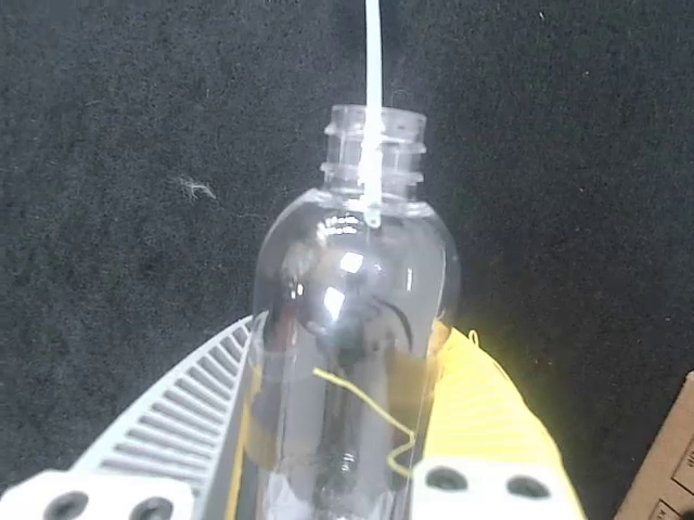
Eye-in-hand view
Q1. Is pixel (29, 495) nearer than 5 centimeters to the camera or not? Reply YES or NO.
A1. NO

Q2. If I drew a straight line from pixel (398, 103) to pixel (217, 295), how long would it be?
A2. 9.4 centimeters

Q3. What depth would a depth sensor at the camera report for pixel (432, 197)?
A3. 17.9 centimeters

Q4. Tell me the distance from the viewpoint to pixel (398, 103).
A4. 17.5 centimeters

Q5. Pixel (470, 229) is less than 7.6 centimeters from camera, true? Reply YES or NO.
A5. NO

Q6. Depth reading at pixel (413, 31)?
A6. 17.3 centimeters

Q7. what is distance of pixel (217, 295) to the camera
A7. 17.5 centimeters

